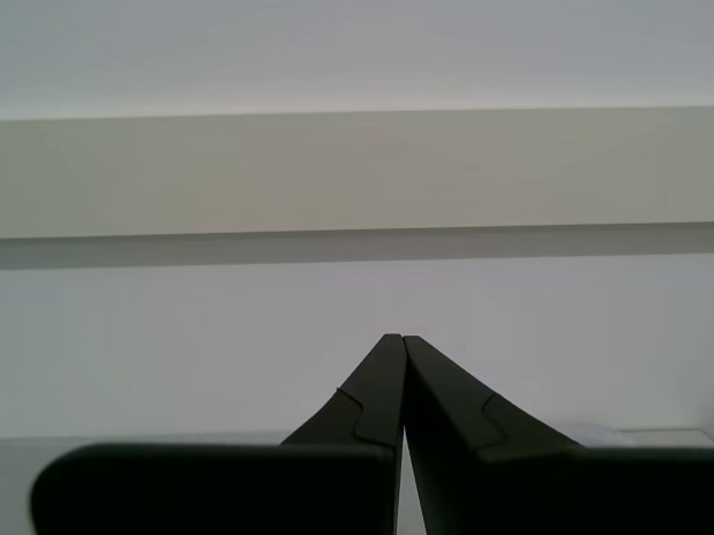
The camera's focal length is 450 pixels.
the surface at (87,287) distance to camera	53.0 centimetres
range to the surface at (673,209)	45.3 centimetres
range to the surface at (645,360)	54.8 centimetres
the surface at (645,360) to the surface at (20,133) straight line	73.9 centimetres
the surface at (16,242)-the surface at (20,133) closer to camera	The surface at (20,133)
